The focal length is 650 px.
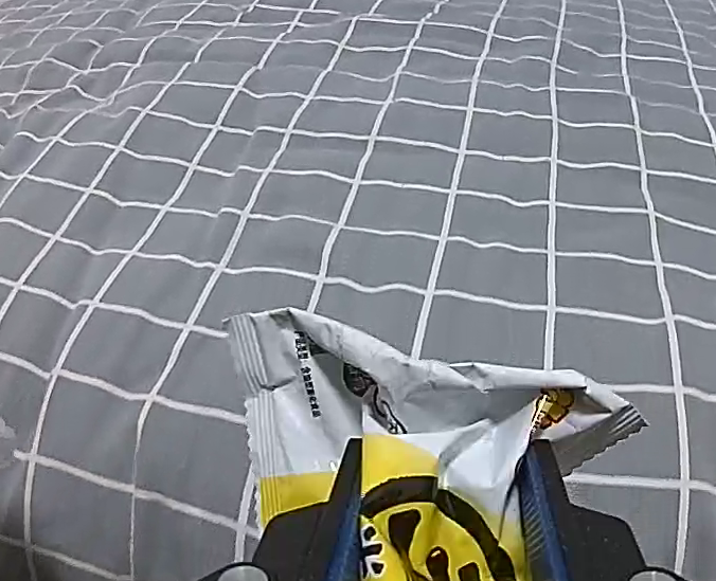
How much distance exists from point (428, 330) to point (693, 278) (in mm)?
125

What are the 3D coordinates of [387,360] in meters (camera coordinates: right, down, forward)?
(0.005, 0.013, 0.124)

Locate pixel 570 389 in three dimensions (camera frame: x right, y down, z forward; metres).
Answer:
(0.039, 0.019, 0.116)

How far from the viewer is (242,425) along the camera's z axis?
9.20 inches

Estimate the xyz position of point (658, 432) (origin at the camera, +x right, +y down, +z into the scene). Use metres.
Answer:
(0.105, 0.050, 0.208)

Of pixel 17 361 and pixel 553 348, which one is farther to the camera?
pixel 17 361

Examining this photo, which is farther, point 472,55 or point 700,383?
point 472,55

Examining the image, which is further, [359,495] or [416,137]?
[416,137]

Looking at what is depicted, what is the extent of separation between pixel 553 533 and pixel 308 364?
0.228 feet

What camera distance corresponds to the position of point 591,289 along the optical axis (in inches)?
10.34

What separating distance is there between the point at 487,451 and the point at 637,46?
17.13 inches

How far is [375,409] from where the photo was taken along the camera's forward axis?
123 mm

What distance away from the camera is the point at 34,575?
0.755ft

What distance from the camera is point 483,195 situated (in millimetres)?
317

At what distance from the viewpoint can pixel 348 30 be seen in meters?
0.458

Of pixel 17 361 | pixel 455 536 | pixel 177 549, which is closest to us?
pixel 455 536

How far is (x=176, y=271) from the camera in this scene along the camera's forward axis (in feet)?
0.967

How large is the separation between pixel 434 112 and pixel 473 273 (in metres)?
0.136

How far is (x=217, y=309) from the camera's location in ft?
0.904

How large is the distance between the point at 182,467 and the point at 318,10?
1.302 ft

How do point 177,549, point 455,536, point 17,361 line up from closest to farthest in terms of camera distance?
1. point 455,536
2. point 177,549
3. point 17,361

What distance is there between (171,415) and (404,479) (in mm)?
157

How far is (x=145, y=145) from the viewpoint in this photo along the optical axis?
0.366 meters
